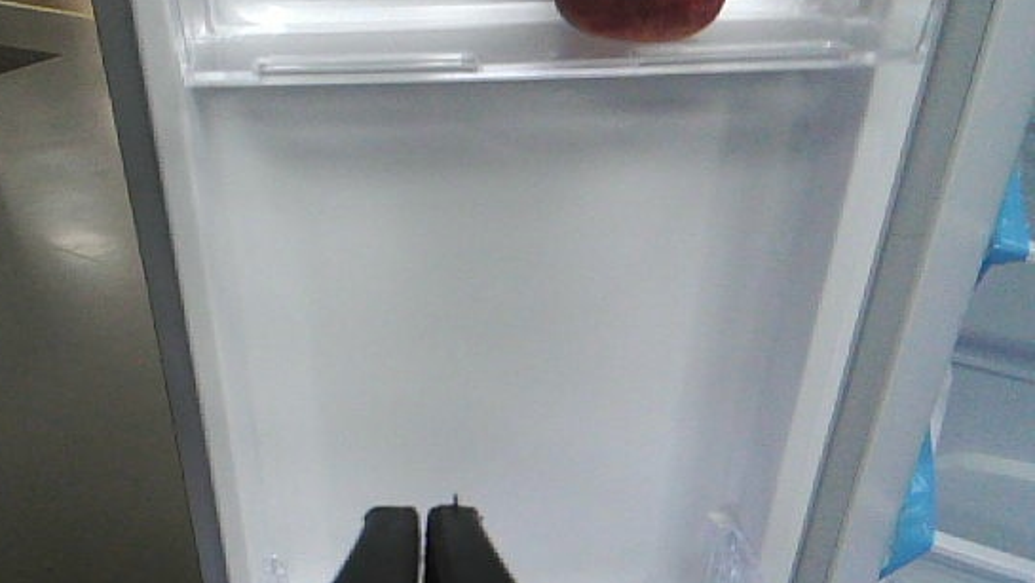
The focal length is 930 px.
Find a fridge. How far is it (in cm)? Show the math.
Position in the image: (623, 295)
Opposite edges: (166, 368), (944, 368)
Size in pixels = 944 − 166 = 778 px
Actual size ≈ 36.4 cm
Distance from the camera = focal length × actual size ÷ size in pixels = 930 × 36.4 ÷ 778 = 43.5 cm
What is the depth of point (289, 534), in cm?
51.4
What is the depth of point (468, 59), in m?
0.357
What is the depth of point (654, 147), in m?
0.422
